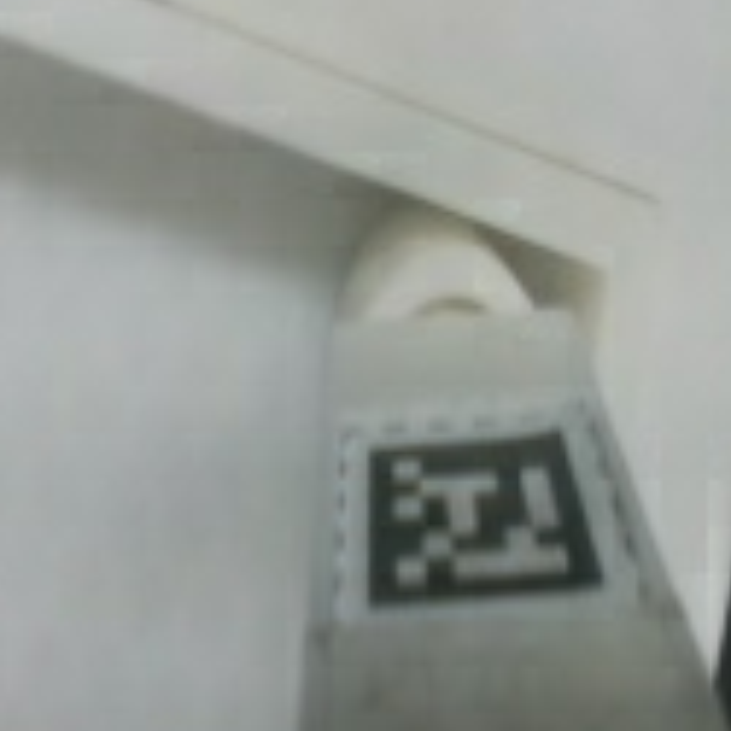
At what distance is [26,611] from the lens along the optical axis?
159 millimetres

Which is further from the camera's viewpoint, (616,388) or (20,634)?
(20,634)

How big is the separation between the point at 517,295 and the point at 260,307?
45 mm

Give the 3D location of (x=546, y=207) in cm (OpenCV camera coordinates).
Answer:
(2.5, -1.2, 12.7)

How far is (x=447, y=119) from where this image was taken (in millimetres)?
124

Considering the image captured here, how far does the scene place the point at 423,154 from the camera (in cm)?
12.6

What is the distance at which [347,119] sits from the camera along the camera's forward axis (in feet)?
0.41

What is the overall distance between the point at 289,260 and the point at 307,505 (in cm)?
2.4

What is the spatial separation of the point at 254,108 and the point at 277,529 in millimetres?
51

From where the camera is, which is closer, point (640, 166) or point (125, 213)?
point (640, 166)

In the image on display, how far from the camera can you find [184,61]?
0.12 meters

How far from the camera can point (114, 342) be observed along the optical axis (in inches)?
6.07

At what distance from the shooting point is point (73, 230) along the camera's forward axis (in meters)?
0.15

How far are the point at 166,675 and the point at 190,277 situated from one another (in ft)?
0.13

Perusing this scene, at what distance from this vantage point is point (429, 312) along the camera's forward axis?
13.1 centimetres

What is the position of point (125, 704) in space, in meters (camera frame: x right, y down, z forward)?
(-0.041, 0.033, 0.163)

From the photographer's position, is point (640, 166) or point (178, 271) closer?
point (640, 166)

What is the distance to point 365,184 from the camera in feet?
0.50

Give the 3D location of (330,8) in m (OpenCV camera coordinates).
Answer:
(-0.004, -0.026, 0.121)

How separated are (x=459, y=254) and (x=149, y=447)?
2.28 inches
